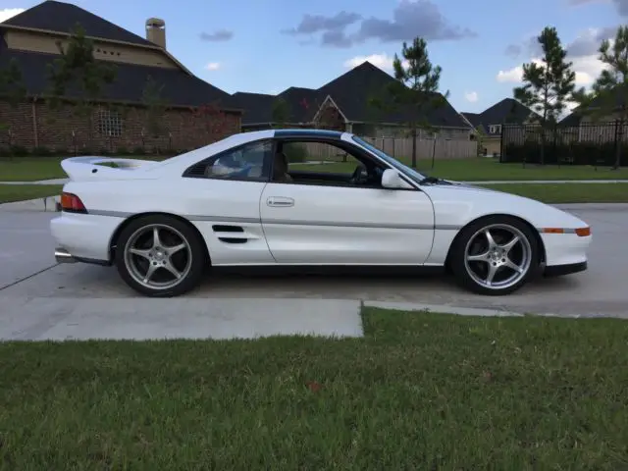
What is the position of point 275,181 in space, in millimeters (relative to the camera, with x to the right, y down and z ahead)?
(-346, -486, 5047)

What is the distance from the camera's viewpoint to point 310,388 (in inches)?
118

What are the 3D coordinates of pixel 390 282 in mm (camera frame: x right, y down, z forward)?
(763, 467, 5672)

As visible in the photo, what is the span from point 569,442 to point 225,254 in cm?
322

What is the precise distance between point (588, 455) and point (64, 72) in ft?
113

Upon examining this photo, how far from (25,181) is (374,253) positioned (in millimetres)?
15530

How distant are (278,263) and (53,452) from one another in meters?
2.85

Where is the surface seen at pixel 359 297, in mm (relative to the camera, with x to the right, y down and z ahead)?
(412, 563, 5113)

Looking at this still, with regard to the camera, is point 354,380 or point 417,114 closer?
point 354,380

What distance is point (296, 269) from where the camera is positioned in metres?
5.06

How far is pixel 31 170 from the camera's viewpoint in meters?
23.0

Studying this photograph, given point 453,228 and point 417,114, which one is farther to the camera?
point 417,114

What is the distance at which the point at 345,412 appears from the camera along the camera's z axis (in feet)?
8.96

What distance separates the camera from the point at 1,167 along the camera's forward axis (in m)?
25.3

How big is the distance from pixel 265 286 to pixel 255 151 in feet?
4.31

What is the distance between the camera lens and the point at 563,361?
3316mm

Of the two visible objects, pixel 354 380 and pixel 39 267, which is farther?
pixel 39 267

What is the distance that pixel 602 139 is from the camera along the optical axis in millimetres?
33875

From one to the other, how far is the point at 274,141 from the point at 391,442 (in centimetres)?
330

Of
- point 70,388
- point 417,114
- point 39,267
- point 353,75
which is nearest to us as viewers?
point 70,388

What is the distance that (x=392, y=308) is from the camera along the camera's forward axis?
14.8 feet

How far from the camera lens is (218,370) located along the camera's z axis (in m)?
3.23

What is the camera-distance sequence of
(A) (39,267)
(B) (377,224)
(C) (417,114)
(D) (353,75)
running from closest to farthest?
(B) (377,224)
(A) (39,267)
(C) (417,114)
(D) (353,75)
